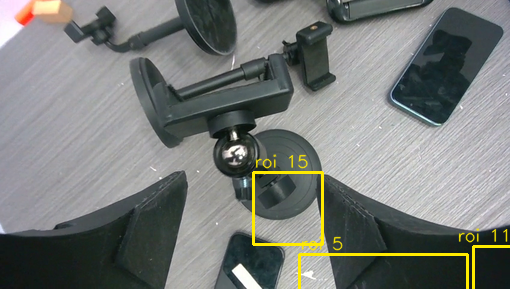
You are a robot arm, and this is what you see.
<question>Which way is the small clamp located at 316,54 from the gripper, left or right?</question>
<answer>Right</answer>
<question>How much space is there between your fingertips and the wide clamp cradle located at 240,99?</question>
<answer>5.2 centimetres</answer>
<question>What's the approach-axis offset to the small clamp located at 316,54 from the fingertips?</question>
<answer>19.7 centimetres</answer>
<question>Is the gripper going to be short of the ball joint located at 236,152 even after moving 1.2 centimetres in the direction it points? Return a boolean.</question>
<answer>True</answer>
